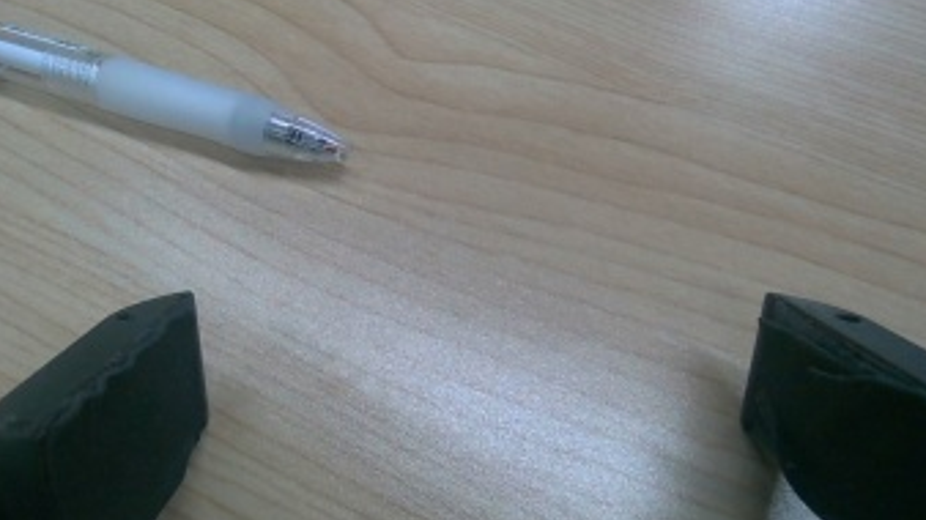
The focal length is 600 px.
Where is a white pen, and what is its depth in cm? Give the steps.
Location: (132, 88)
Endpoints: (85, 100), (98, 52)
Span in pixels = √((98 - 85)² + (100 - 52)²) = 50 px
Actual span ≈ 1.0 cm
Depth = focal length × actual span / span in pixels = 600 × 1.0 / 50 = 12.0 cm
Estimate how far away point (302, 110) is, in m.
0.131
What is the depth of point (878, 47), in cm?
13.9
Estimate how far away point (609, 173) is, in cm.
12.3
